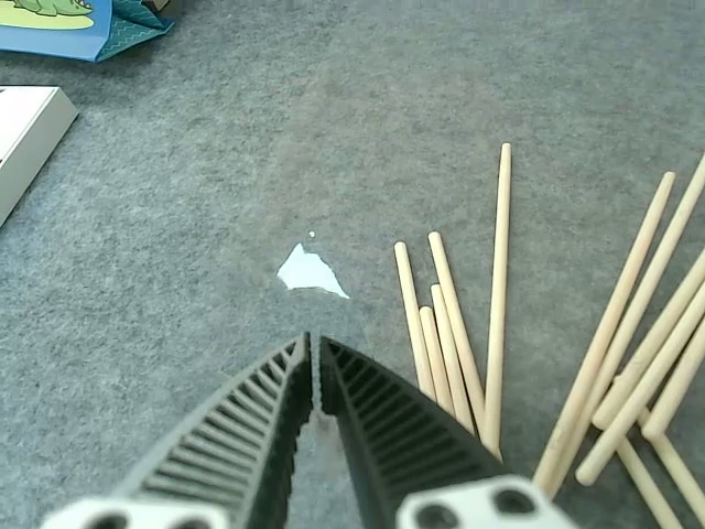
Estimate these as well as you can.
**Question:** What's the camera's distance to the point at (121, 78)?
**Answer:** 0.364 m

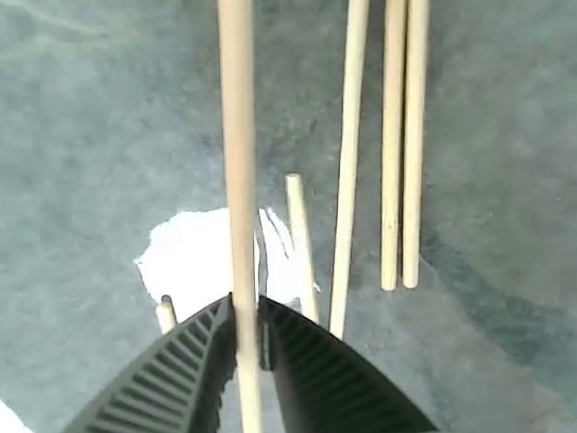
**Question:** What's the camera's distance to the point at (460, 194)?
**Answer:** 0.180 m

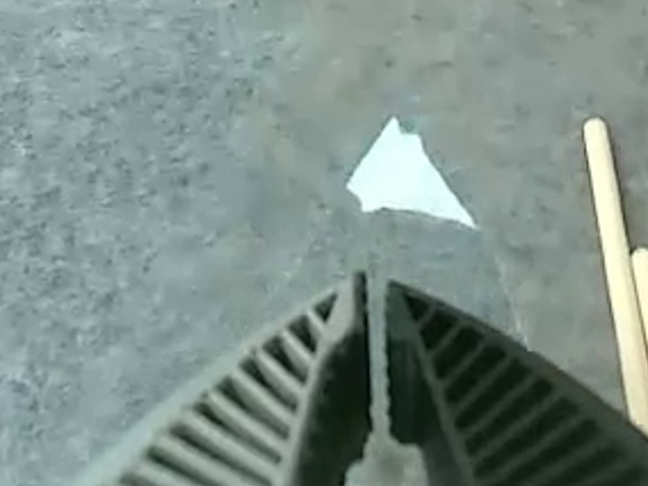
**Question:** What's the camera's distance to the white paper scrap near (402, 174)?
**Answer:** 0.251 m

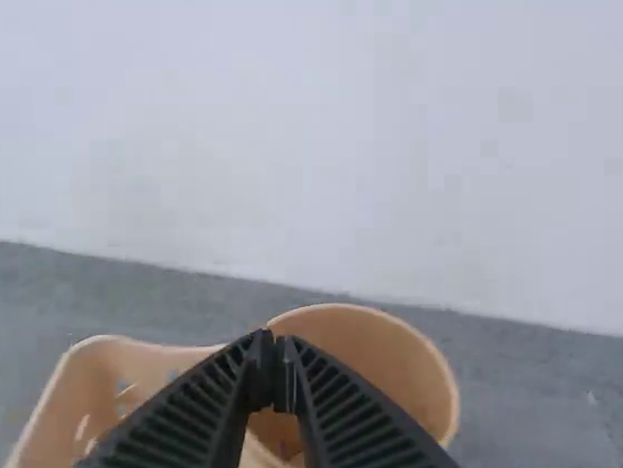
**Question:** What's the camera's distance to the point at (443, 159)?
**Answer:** 0.418 m

